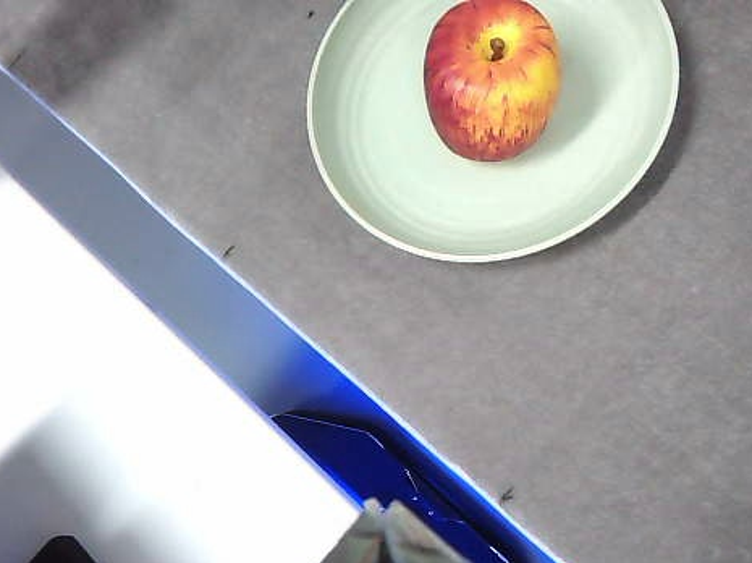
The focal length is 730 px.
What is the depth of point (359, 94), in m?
0.444
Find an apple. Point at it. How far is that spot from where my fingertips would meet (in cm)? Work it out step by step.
Where the fingertips would meet: at (384, 526), depth ≈ 13.4 cm
Apple: at (494, 75), depth ≈ 35.3 cm
Forward = object depth - fingertip depth = 35.3 - 13.4 = 21.9 cm
Right of the fingertips ≈ 5.3 cm
Down from the fingertips ≈ -17.6 cm
Distance = √(forward² + right² + down²) = √(21.9² + 5.3² + (-17.6)²) = 28.6 cm
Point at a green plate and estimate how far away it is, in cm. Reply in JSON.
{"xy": [405, 177], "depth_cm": 42.6}
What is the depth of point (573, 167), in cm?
40.4
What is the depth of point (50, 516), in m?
0.437
